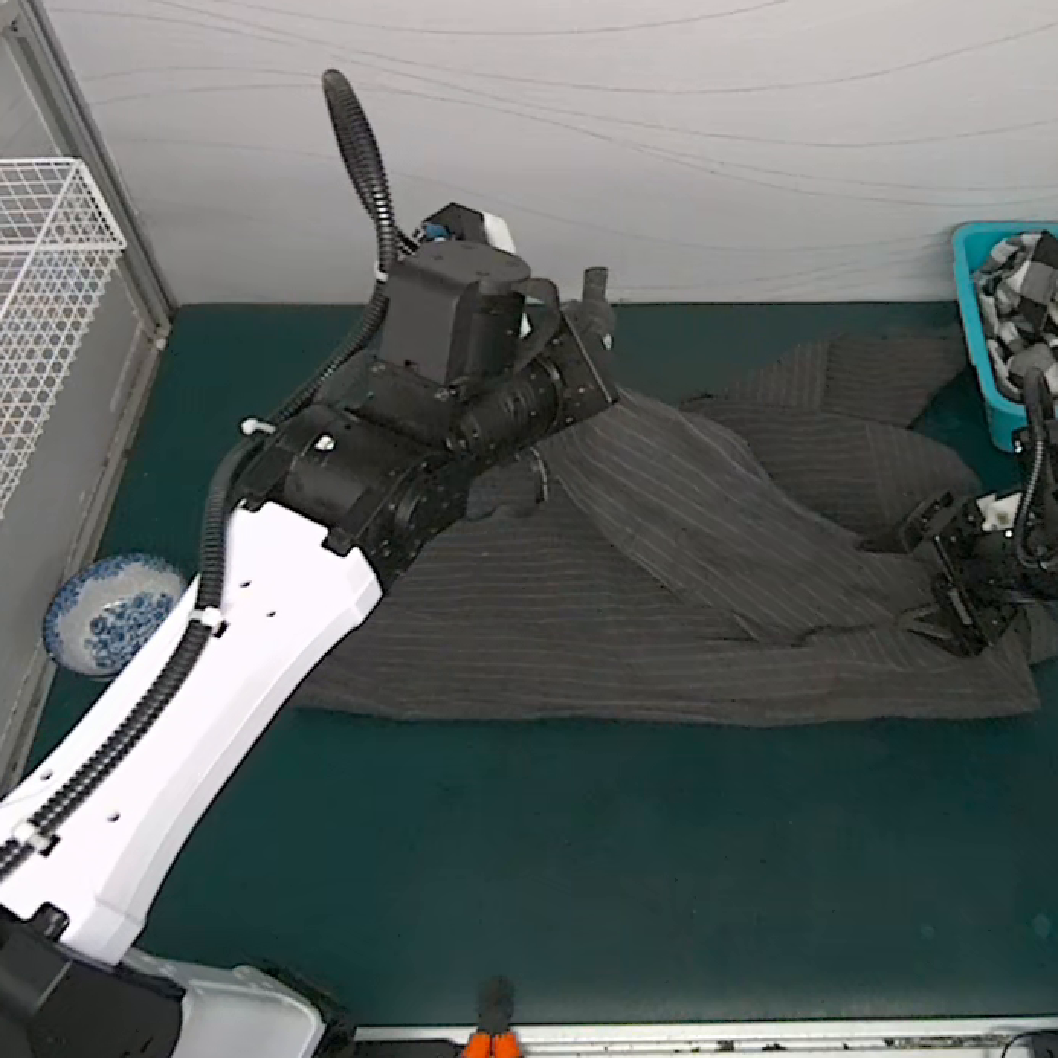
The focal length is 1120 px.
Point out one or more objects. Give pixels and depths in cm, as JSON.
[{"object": "orange black pliers", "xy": [495, 1049], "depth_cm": 76.1}]
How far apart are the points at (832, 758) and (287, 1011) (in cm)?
45.7
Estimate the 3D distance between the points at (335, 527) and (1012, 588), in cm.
52.2
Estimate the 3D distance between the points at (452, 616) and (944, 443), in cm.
50.4
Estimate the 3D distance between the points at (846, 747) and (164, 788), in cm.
62.3
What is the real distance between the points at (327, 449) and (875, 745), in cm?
58.7
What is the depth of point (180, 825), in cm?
44.2
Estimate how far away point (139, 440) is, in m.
1.128
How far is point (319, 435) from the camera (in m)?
0.515
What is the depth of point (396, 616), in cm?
98.7
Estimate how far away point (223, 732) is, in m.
0.445
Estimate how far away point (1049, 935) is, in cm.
82.4
